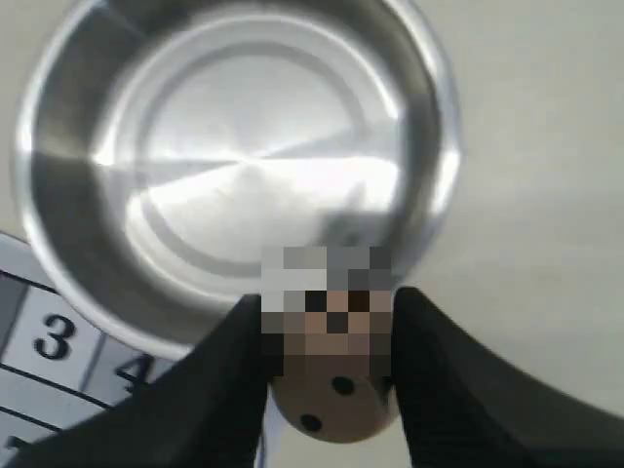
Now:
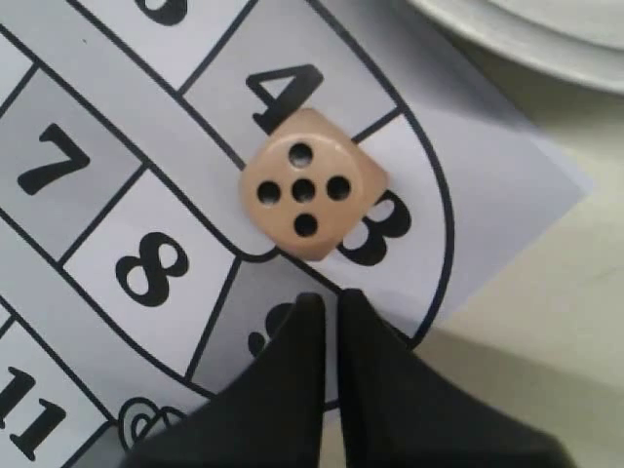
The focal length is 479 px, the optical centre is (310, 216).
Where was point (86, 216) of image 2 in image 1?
out of view
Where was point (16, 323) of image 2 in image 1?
out of view
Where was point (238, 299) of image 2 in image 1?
out of view
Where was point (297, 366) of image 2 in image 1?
on the gripper
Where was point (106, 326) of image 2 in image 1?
out of view
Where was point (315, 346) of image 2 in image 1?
on the gripper
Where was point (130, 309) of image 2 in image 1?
out of view
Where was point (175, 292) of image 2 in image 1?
out of view
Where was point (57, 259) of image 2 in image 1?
out of view
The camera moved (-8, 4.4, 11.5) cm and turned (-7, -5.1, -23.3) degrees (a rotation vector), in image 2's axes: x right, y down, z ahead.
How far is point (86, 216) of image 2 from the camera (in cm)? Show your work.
Same point in image 1: out of view, so can't triangulate
Estimated depth ≈ 14.6 cm
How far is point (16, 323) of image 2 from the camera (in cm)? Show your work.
Same point in image 1: out of view, so can't triangulate
Estimated depth ≈ 15.3 cm
